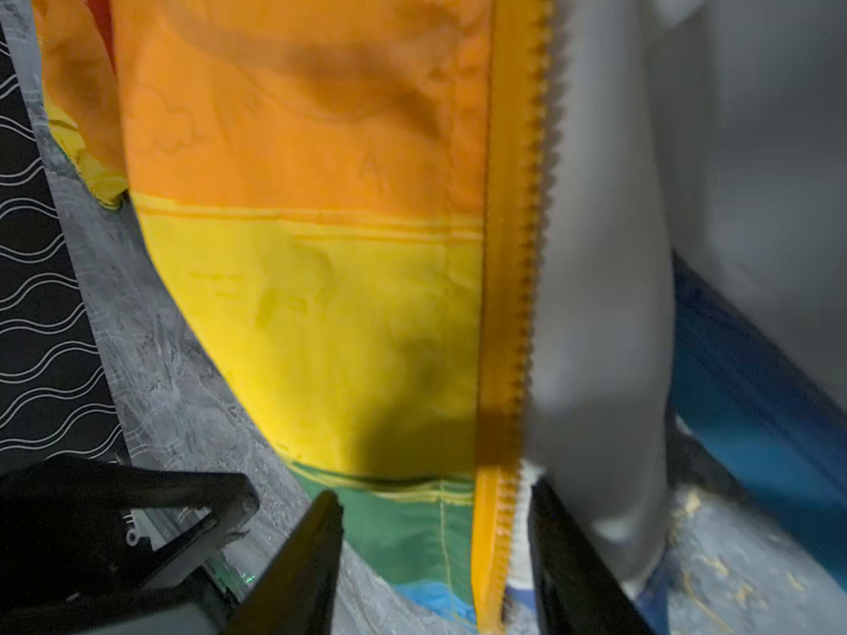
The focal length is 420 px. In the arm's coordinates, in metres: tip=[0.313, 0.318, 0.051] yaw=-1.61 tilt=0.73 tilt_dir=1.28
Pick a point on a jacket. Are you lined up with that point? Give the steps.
Jacket: at (310, 167)
Going straight down, the gripper lands at: (436, 508)
Error right in the image ≈ -0.022 m
Error up in the image ≈ 0.070 m
Image right, in the arm's axes = (cos(yaw), sin(yaw)) = (cos(-1.61), sin(-1.61)) = (-0.039, -0.999)
Image up, in the arm's axes = (-sin(yaw), cos(yaw)) = (0.999, -0.039)
Move = error right · image right + error up · image up = -0.022 · (-0.039, -0.999) + 0.070 · (0.999, -0.039) = (0.071, 0.019) m
Goal = tip + move = (0.313, 0.318) + (0.071, 0.019) = (0.384, 0.337) m
Distance to move = √(0.071² + 0.019²) = 0.073 m
Lined up (within 0.02 m)? 0.073 ≥ 0.02, so no
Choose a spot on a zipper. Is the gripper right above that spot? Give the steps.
Zipper: at (512, 233)
Going straight down, the gripper lands at: (436, 508)
Error right in the image ≈ 0.012 m
Error up in the image ≈ 0.060 m
Image right, in the arm's axes = (cos(yaw), sin(yaw)) = (cos(-1.61), sin(-1.61)) = (-0.039, -0.999)
Image up, in the arm's axes = (-sin(yaw), cos(yaw)) = (0.999, -0.039)
Move = error right · image right + error up · image up = 0.012 · (-0.039, -0.999) + 0.060 · (0.999, -0.039) = (0.059, -0.014) m
Goal = tip + move = (0.313, 0.318) + (0.059, -0.014) = (0.372, 0.304) m
Distance to move = √(0.059² + (-0.014)²) = 0.061 m
Lined up (within 0.02 m)? 0.061 ≥ 0.02, so no
